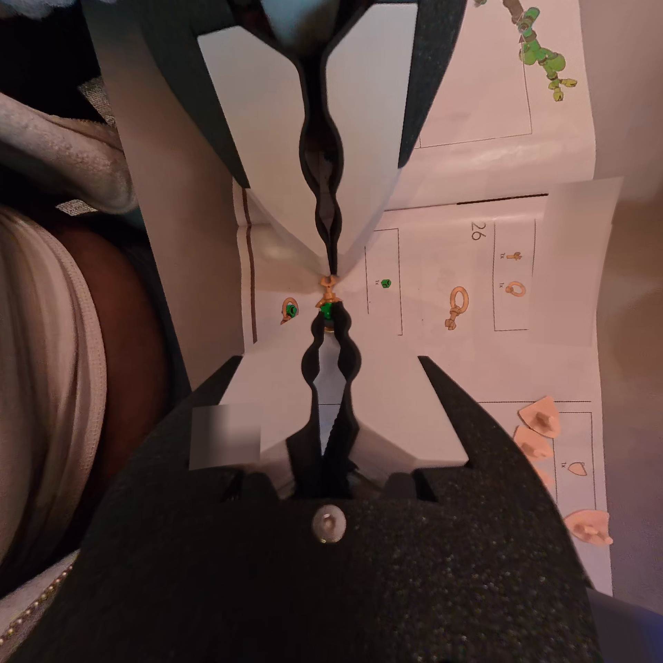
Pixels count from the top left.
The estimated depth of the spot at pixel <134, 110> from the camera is 163mm.
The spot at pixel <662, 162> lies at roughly 129mm from the camera.
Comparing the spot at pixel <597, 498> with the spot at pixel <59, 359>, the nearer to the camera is the spot at pixel <597, 498>.
